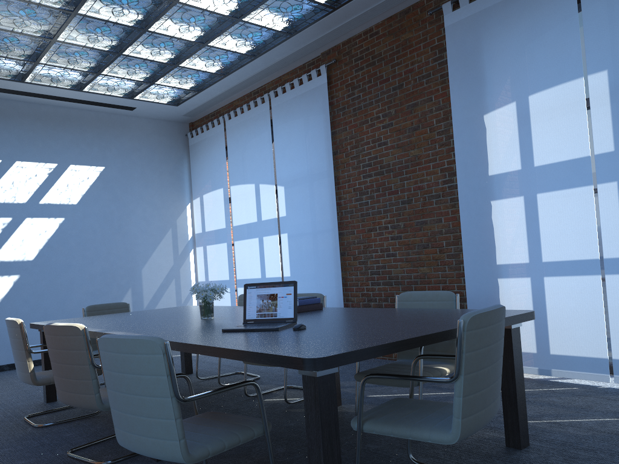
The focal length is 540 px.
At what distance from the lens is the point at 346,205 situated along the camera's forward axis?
6.85m

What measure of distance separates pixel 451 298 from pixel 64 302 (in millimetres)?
6546

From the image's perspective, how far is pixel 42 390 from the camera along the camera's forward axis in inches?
239

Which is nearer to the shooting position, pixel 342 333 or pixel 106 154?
pixel 342 333

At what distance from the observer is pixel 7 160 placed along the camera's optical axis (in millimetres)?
7934

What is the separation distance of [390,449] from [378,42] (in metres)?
4.78

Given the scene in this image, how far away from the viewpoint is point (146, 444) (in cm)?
240

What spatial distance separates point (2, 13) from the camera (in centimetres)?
553

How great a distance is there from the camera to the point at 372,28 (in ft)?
21.0

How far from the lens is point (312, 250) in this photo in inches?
286

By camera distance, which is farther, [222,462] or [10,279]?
[10,279]

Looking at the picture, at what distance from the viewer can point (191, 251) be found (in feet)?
32.1

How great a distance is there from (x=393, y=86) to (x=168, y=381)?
16.0 feet

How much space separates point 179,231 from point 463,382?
8.00 meters

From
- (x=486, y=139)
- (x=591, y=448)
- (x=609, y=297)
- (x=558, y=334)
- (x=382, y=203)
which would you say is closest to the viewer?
(x=591, y=448)

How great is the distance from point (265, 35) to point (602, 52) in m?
3.75

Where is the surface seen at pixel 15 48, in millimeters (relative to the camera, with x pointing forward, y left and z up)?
(6339, 3480, 2431)

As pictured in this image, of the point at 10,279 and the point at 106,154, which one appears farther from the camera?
the point at 106,154

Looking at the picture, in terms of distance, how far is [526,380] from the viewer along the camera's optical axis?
4.89 m

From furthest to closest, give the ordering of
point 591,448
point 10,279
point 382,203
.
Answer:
point 10,279 > point 382,203 > point 591,448

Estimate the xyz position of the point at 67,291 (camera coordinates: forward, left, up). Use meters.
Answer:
(8.35, 3.78, -0.60)

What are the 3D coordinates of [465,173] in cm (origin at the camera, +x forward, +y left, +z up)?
(542, -158, 81)

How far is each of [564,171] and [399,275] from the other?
2170 millimetres
